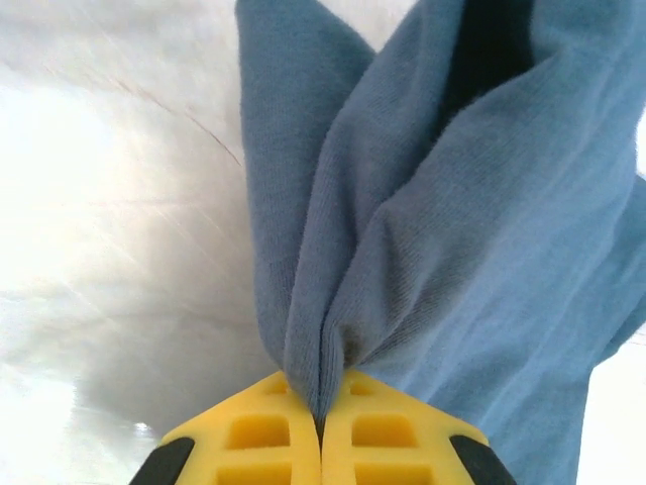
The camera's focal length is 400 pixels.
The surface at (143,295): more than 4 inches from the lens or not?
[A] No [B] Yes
[B]

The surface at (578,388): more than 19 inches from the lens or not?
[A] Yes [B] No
[B]

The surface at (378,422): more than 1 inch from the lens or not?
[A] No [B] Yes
[B]

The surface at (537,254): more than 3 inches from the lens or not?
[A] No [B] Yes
[B]

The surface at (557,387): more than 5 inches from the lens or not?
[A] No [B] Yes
[B]

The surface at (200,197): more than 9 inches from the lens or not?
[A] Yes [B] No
[B]

